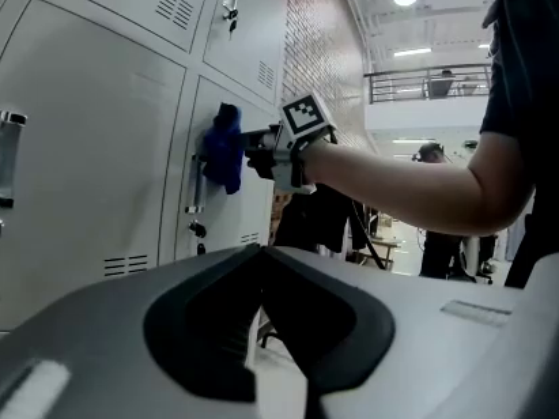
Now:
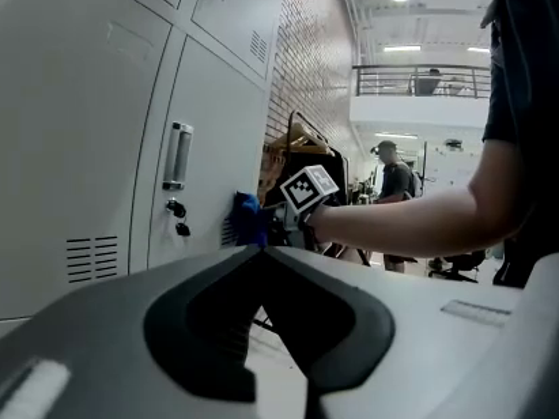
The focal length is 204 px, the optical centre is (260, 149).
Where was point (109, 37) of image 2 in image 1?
[132, 86]
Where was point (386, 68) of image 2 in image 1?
[398, 73]
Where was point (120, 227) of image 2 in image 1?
[149, 248]
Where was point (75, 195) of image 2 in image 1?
[112, 222]
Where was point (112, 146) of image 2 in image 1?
[141, 179]
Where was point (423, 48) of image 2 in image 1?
[434, 49]
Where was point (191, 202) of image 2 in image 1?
[210, 222]
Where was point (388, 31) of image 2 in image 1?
[397, 36]
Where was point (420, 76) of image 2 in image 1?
[433, 79]
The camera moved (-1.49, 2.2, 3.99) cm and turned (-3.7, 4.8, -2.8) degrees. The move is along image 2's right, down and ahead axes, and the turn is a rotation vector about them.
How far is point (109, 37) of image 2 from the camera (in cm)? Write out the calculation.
In image 1: (132, 86)
Lens distortion: too large to triangulate
Estimated depth ≈ 20.4 cm
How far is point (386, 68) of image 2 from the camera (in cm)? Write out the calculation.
In image 1: (398, 73)
Lens distortion: too large to triangulate
Estimated depth ≈ 432.5 cm
